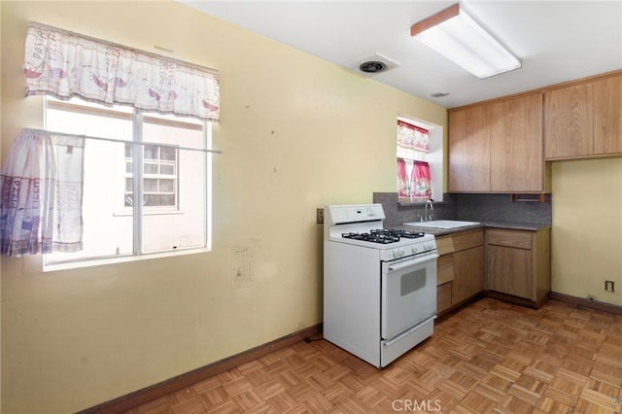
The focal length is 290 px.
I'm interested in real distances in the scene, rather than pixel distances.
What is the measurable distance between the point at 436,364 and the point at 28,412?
95.4 inches

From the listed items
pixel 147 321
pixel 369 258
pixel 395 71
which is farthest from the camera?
pixel 395 71

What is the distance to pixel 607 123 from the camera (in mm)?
2822

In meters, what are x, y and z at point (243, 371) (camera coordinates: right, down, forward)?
(-0.48, 1.16, 2.05)

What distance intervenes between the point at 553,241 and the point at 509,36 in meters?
2.57

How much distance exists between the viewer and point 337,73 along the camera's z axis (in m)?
2.69

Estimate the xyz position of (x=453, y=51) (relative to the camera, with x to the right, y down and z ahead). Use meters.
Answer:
(1.10, -1.21, 2.25)

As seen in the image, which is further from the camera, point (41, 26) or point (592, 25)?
point (592, 25)

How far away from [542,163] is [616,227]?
961 mm

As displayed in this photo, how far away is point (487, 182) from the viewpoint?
3.70 meters

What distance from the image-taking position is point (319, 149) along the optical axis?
2564mm

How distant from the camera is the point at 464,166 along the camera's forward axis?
390 centimetres

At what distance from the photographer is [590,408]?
1.69 m

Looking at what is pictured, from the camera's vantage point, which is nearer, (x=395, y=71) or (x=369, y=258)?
(x=369, y=258)

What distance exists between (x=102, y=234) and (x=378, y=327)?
1.89 meters

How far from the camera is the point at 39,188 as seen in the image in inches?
54.7

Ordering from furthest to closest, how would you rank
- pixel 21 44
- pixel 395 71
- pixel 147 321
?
pixel 395 71 → pixel 147 321 → pixel 21 44

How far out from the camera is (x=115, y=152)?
69.2 inches

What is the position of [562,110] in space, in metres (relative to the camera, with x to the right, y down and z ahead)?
(2.67, -1.03, 3.10)

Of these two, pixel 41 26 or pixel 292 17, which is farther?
pixel 292 17

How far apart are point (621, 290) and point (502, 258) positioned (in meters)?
1.10

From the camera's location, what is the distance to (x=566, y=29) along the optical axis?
2.06 metres

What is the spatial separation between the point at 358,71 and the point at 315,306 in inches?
87.2
